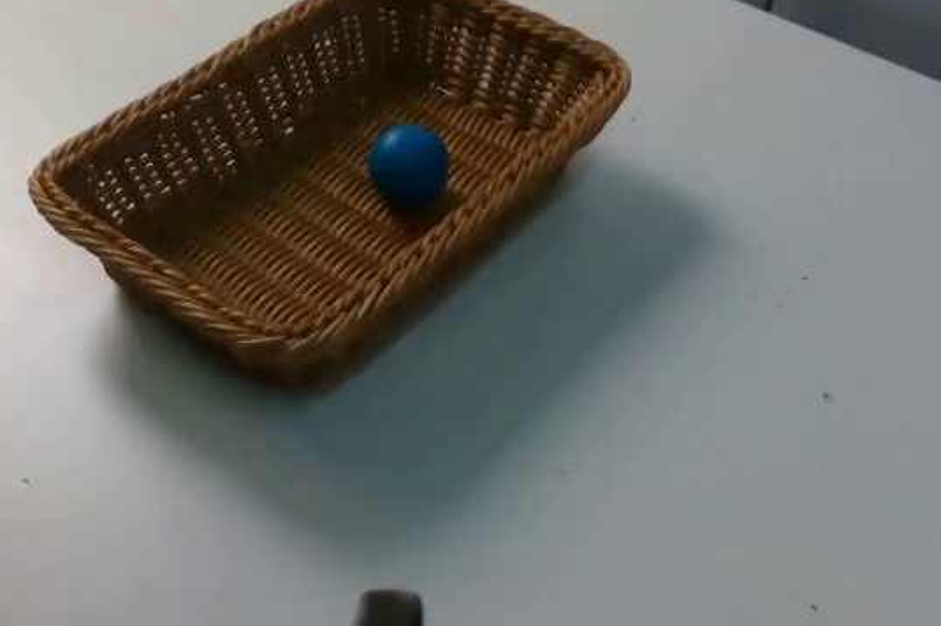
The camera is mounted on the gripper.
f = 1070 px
How far into the scene is the counter at column 660, row 458, counting from the camera (centimeters)? 50.3
I'm about to grab the ball at column 408, row 166. How wide is it (centimeters)? 4.6
Would the basket at column 328, row 159 go between two walls 40 cm apart? Write 1 for yes and 0 for no. 1
How far into the scene is the basket at column 328, row 159, counting from the camera (centimeters)? 63.1
